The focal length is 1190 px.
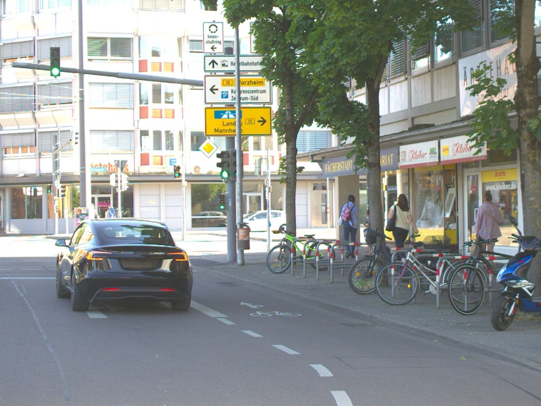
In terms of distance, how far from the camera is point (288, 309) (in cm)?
1939

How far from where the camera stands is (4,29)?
79.0m

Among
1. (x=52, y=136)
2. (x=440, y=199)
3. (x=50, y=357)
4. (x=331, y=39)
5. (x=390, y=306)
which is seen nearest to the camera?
(x=50, y=357)

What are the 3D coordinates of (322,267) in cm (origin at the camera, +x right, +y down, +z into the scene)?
(126, 154, 2883)

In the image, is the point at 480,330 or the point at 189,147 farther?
the point at 189,147

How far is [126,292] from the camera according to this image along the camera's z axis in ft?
56.6

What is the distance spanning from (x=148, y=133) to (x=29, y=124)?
8026 millimetres

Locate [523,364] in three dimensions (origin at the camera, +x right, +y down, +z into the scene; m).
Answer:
(2.57, 1.63, 12.16)

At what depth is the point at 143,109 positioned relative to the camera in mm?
77240

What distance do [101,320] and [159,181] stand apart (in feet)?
199

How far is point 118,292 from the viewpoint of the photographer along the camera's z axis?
17286 millimetres

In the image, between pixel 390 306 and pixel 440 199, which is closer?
pixel 390 306

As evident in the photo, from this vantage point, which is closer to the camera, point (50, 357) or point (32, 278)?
point (50, 357)

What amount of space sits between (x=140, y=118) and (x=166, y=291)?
199ft

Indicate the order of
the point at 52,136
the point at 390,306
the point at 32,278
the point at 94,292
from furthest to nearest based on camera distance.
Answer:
the point at 52,136 → the point at 32,278 → the point at 390,306 → the point at 94,292

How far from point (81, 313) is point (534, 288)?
23.3 ft

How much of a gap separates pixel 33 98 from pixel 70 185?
8276mm

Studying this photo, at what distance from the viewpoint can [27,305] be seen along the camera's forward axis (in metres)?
19.6

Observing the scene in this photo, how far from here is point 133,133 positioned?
252ft

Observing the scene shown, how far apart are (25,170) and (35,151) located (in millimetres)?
1389

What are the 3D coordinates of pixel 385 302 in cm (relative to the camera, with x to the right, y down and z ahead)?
(187, 160, 1936)

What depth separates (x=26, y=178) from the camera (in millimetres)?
77963

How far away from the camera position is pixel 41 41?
77.6 meters
